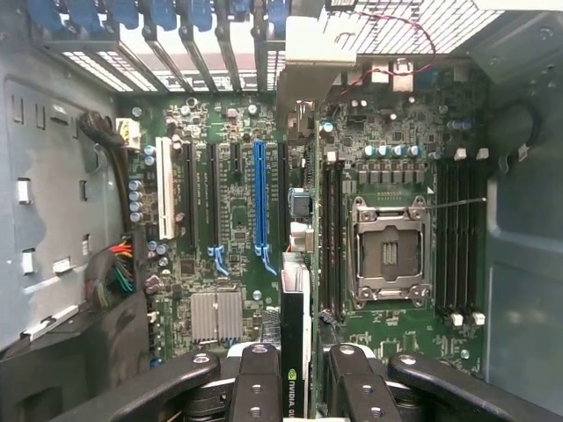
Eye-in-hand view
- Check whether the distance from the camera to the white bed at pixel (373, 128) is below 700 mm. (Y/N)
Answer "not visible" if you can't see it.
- not visible
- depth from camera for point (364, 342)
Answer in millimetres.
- 321 mm
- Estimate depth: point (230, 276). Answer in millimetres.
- 311 mm
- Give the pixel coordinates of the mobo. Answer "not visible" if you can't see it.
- (233, 221)
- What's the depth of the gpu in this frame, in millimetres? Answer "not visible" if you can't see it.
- 120 mm
